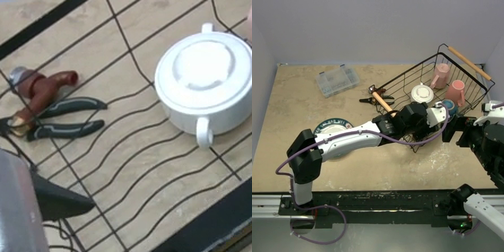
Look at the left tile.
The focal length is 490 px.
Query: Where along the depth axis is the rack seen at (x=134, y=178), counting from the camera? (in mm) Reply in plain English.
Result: It's roughly 544mm from the lens.
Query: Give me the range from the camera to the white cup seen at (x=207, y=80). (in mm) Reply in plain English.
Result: It's about 495mm away.
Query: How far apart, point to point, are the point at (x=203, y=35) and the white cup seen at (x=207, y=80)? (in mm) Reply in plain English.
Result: approx 67mm
